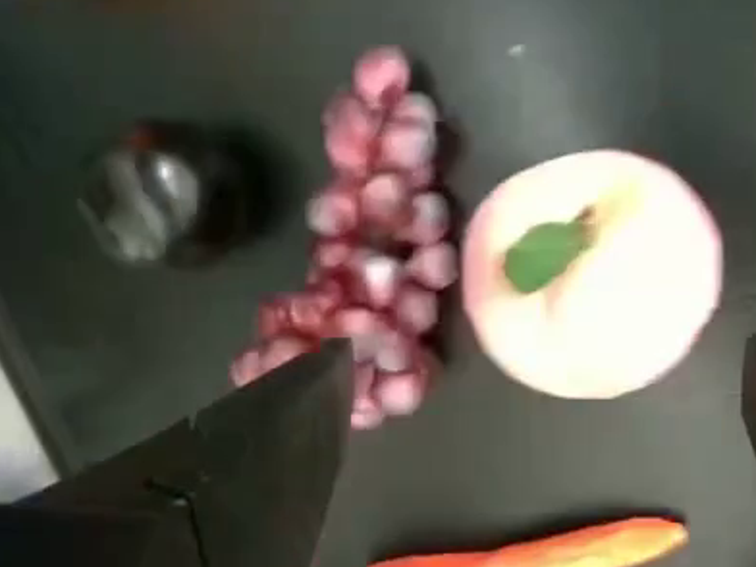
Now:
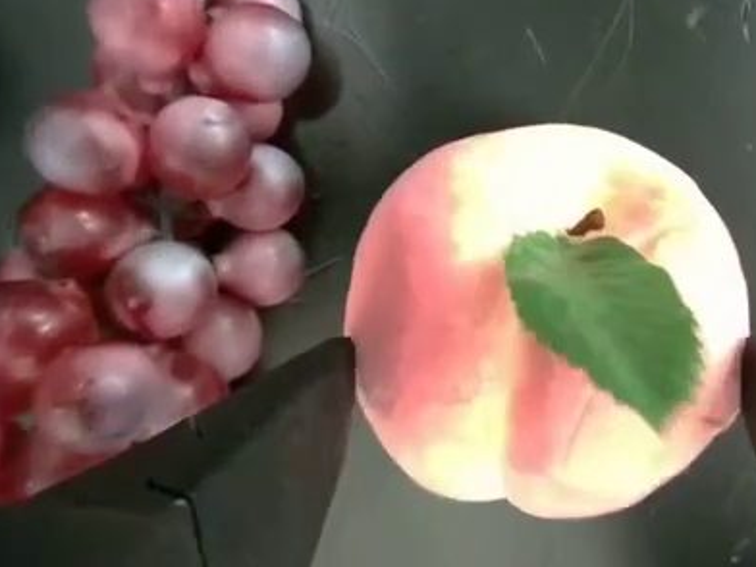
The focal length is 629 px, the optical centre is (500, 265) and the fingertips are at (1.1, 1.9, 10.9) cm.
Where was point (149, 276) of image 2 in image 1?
[367, 275]
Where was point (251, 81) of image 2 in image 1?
[403, 163]
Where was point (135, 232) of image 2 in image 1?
[361, 252]
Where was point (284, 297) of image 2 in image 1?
[448, 283]
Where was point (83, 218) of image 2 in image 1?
[334, 249]
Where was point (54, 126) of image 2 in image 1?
[316, 204]
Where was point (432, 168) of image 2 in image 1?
[491, 197]
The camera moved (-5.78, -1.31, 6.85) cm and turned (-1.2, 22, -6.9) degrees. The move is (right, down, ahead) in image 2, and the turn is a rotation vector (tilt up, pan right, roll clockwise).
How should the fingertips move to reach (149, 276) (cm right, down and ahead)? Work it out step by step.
Same point in image 1: (367, 275)
Lens distortion: small
Corrected for the turn = (367, 275) rotated by (1.2, -22, 6.9) degrees = (78, 227)
Shift in x = 78 − 149 = -71 px
Pixels from centre = 78 − 500 = -422 px
Depth = (focal length × move right − pixels from centre × move ahead) ÷ shift = (629 × (-5.78) − (-422) × 6.85) ÷ (-71) = (-3635.62 − (-2890.7)) ÷ (-71) = -744.92 ÷ (-71) = 10.5 cm
Right of the camera = (x − centre x) × depth ÷ focal length = (149 − 500) × 10.5 ÷ 629 = -5.9 cm
Down from the camera = (y − centre y) × depth ÷ focal length = (276 − 265) × 10.5 ÷ 629 = 0.2 cm
Offset = (right, down, depth) − fingertips = (-5.9, 0.2, 10.5) − (1.1, 1.9, 10.9) = (-7.0, -1.7, -0.4) cm
Between the fingers? no
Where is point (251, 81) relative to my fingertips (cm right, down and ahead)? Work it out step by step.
Same point in image 1: (403, 163)
Lens distortion: small
Corrected for the turn = (403, 163) rotated by (1.2, -22, 6.9) degrees = (142, 105)
Shift in x = 142 − 251 = -109 px
Pixels from centre = 142 − 500 = -358 px
Depth = (focal length × move right − pixels from centre × move ahead) ÷ shift = (629 × (-5.78) − (-358) × 6.85) ÷ (-109) = (-3635.62 − (-2452.3)) ÷ (-109) = -1183.32 ÷ (-109) = 10.9 cm
Right of the camera = (x − centre x) × depth ÷ focal length = (251 − 500) × 10.9 ÷ 629 = -4.3 cm
Down from the camera = (y − centre y) × depth ÷ focal length = (81 − 265) × 10.9 ÷ 629 = -3.2 cm
Offset = (right, down, depth) − fingertips = (-4.3, -3.2, 10.9) − (1.1, 1.9, 10.9) = (-5.4, -5.1, 0.0) cm
Between the fingers? no
